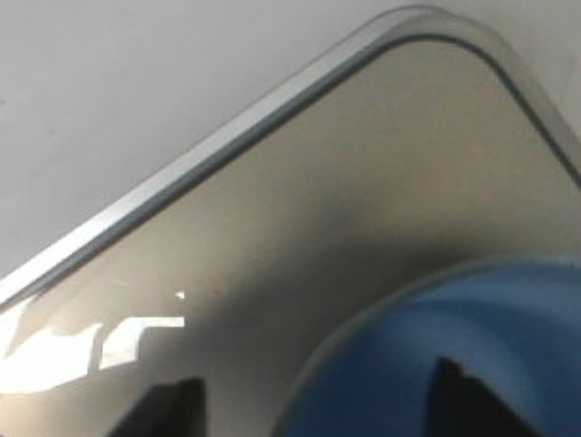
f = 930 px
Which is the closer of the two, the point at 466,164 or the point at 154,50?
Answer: The point at 466,164
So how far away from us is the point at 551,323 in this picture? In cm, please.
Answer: 17.0 cm
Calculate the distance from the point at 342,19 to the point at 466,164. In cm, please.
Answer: 5.7 cm
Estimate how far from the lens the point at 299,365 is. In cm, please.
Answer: 19.4 cm
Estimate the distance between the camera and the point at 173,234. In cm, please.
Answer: 19.4 cm
